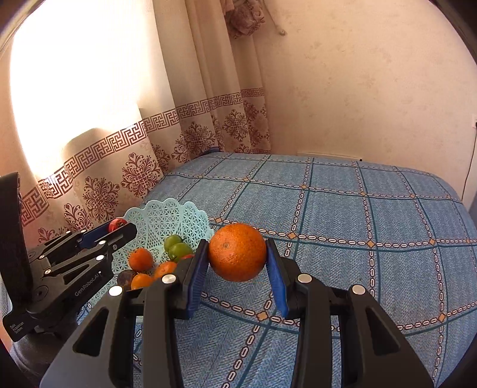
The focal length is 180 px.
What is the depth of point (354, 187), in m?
0.324
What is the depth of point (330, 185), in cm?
34.6
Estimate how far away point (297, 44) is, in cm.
69.4
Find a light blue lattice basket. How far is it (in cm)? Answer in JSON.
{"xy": [159, 220], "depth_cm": 29.9}
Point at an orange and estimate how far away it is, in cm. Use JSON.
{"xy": [237, 248], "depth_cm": 9.9}
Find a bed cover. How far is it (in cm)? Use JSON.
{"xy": [393, 231], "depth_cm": 21.1}
